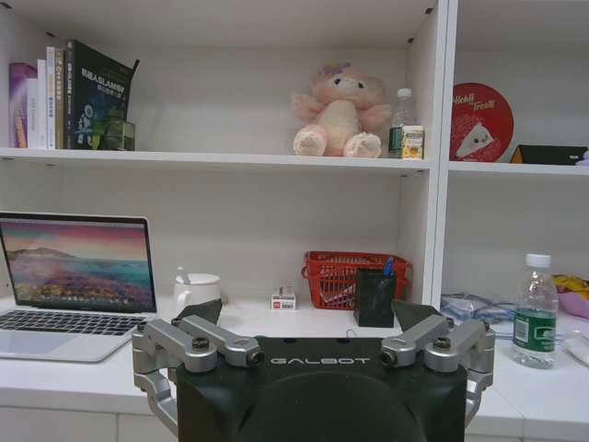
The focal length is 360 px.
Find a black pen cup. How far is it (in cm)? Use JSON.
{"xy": [374, 296], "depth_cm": 72.5}
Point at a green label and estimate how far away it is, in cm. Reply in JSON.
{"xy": [532, 314], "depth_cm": 55.6}
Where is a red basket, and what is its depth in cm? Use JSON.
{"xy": [346, 275], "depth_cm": 82.0}
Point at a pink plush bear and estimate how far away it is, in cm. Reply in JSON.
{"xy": [339, 112], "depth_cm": 85.1}
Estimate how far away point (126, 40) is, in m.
0.950
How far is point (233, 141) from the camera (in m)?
0.991
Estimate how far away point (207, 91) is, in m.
0.985
